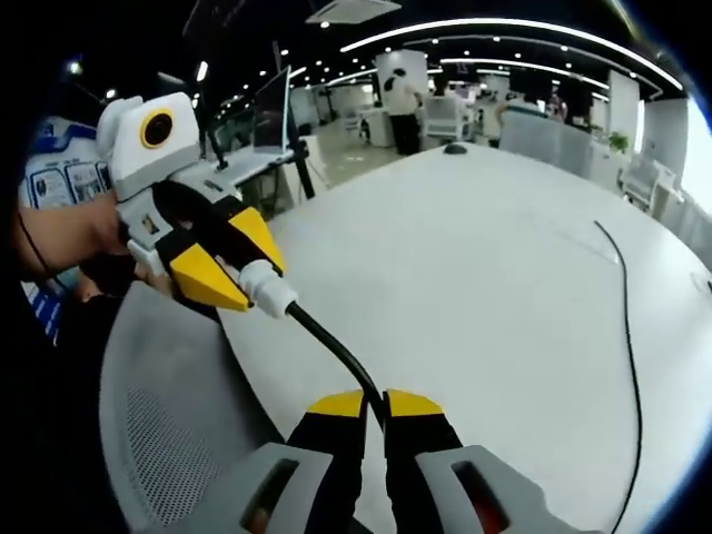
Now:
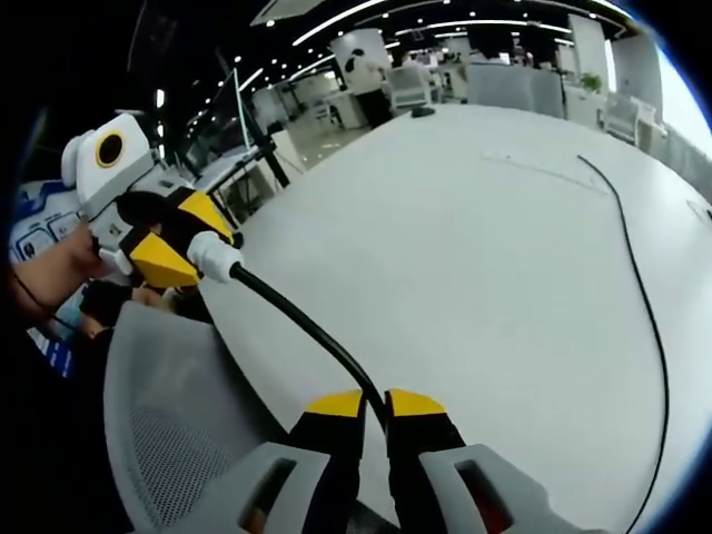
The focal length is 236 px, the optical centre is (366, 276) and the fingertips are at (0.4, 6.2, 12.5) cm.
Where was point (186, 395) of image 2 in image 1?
[186, 389]
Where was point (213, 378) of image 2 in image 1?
[214, 376]
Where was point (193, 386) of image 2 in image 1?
[193, 382]
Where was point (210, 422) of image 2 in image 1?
[208, 420]
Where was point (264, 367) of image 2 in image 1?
[265, 370]
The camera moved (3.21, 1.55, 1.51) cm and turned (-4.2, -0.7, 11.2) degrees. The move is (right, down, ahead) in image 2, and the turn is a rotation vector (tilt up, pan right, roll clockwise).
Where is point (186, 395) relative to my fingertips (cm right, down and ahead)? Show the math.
Match in image 1: (186, 389)
Lens distortion: too large to triangulate
Depth by eye ≈ 19.1 cm
Right of the camera ≈ -21.5 cm
Down from the camera ≈ 14.1 cm
Offset = (right, down, depth) − fingertips = (-21.5, 14.1, 19.1) − (0.4, 6.2, 12.5) = (-21.9, 7.9, 6.6) cm
Would the fingertips close on that exact spot? no
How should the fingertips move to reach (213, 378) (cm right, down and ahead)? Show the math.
Match in image 1: (214, 376)
Lens distortion: too large to triangulate
Depth by eye ≈ 24.4 cm
Right of the camera ≈ -20.6 cm
Down from the camera ≈ 13.7 cm
Offset = (right, down, depth) − fingertips = (-20.6, 13.7, 24.4) − (0.4, 6.2, 12.5) = (-21.0, 7.5, 11.9) cm
Would the fingertips close on that exact spot? no
